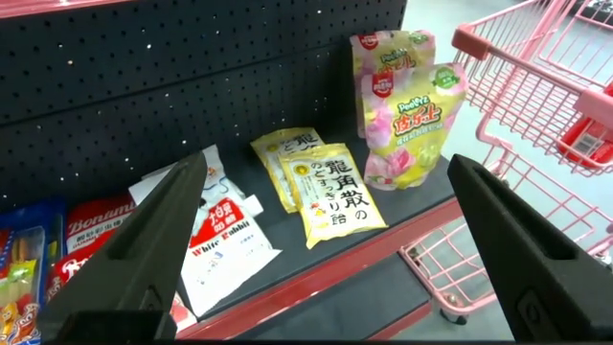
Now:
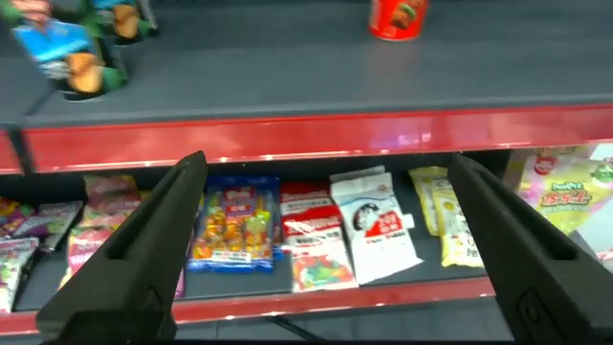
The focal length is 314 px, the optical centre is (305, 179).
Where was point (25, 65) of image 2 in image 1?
out of view
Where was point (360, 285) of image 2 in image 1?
[199, 318]
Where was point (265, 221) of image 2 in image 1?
[29, 278]
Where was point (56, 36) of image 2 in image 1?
out of view
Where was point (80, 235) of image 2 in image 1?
out of view
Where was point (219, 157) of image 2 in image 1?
out of view
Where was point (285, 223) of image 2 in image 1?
[65, 268]
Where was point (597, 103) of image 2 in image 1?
out of view
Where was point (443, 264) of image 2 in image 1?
[308, 245]
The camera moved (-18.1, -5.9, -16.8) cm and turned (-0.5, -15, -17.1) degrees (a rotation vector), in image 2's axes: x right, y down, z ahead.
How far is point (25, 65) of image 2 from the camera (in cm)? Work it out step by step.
Same point in image 1: out of view, so can't triangulate
Depth ≈ 35.7 cm
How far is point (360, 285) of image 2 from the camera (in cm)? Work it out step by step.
Same point in image 1: (199, 318)
Lens distortion: small
Without the rotation = (199, 318) rotated by (0.5, 15, 17.1) degrees = (251, 283)
Disparity in x = 251 - 360 = -109 px
Pixels from centre = 251 - 305 = -54 px
Depth = (focal length * move right - pixels from centre * move ahead) / disparity = (314 * (-18.1) - (-54) * (-16.8)) / (-109) = (-5683.4 - 907.2) / (-109) = -6590.6 / (-109) = 60.5 cm
